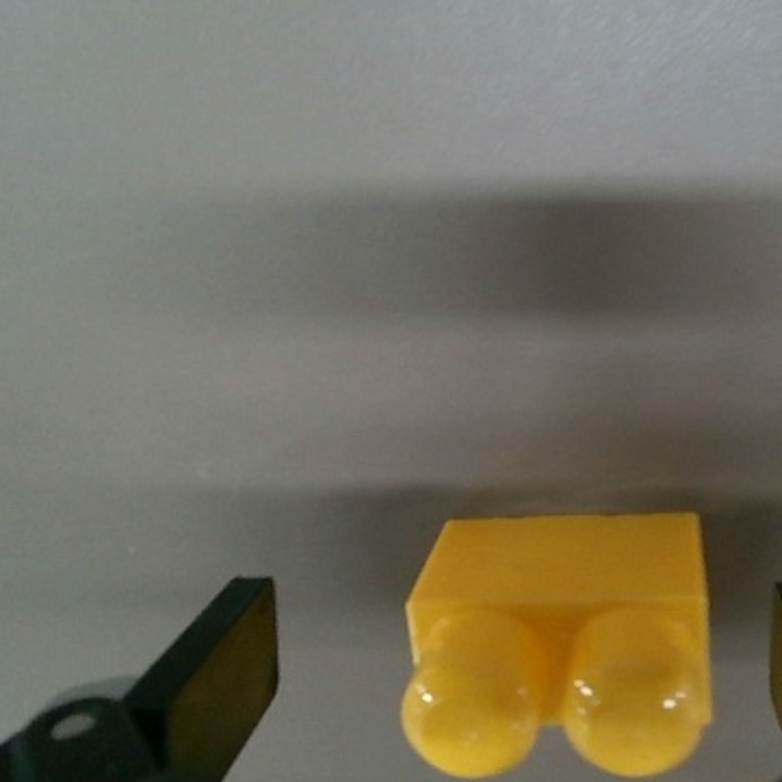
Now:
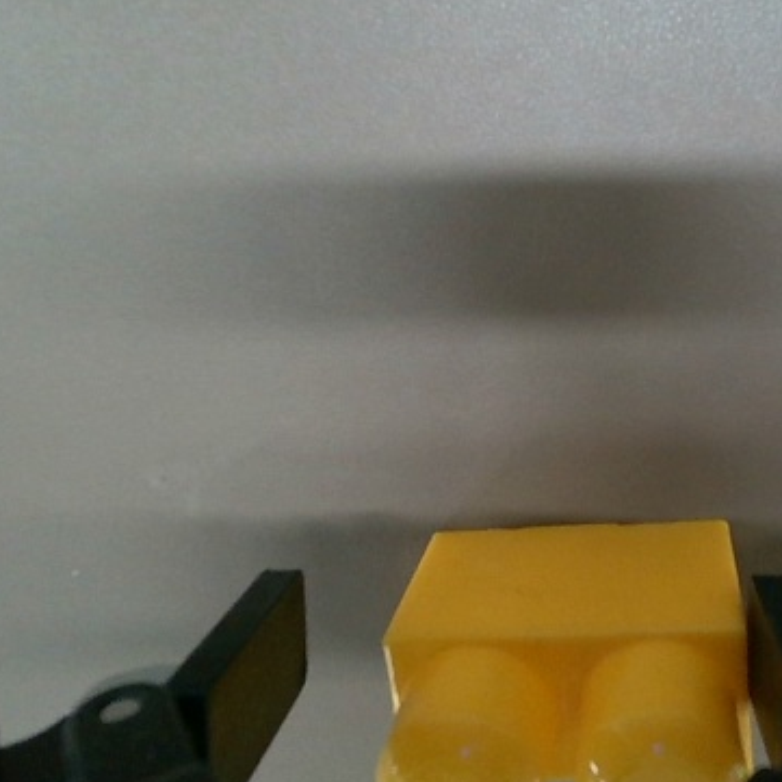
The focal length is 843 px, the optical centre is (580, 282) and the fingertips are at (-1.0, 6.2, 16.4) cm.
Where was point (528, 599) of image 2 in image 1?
[526, 574]
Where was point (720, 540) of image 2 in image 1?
[690, 528]
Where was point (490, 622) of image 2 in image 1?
[495, 591]
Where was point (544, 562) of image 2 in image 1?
[542, 544]
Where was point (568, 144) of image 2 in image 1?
[577, 161]
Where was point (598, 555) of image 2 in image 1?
[588, 539]
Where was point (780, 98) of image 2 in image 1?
[774, 122]
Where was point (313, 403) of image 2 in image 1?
[346, 394]
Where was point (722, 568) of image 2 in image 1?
[691, 550]
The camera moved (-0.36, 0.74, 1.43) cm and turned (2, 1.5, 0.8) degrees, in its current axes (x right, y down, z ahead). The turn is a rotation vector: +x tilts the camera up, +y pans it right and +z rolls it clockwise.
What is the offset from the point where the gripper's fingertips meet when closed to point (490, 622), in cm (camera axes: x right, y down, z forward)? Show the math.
Same point in image 1: (495, 591)
Lens distortion: small, but the parallax is too slight for a reliable depth
Depth: about 14.6 cm
Right of the camera = (x - centre x) * depth / focal length = (490 - 580) * 14.6 / 843 = -1.6 cm
Down from the camera = (y - centre y) * depth / focal length = (622 - 282) * 14.6 / 843 = 5.9 cm
Offset = (right, down, depth) - fingertips = (-1.6, 5.9, 14.6) - (-1.0, 6.2, 16.4) = (-0.6, -0.3, -1.8) cm
Is that point where the fingertips would close? yes
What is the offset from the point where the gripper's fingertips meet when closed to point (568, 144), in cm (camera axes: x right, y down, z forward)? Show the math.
Same point in image 1: (577, 161)
Lens distortion: small
Without the rotation = (577, 161) rotated by (-2, -1.5, -0.8) degrees = (554, 191)
Disparity in y = 191 - 144 = 47 px
Pixels from centre = 191 - 282 = -91 px
Depth = (focal length * move down - pixels from centre * move ahead) / disparity = (843 * 0.74 - (-91) * 1.43) / 47 = (623.82 - (-130.13)) / 47 = 753.95 / 47 = 16.0 cm
Right of the camera = (x - centre x) * depth / focal length = (568 - 580) * 16.0 / 843 = -0.2 cm
Down from the camera = (y - centre y) * depth / focal length = (144 - 282) * 16.0 / 843 = -2.6 cm
Offset = (right, down, depth) - fingertips = (-0.2, -2.6, 16.0) - (-1.0, 6.2, 16.4) = (0.8, -8.8, -0.4) cm
Is that point where the fingertips would close? no
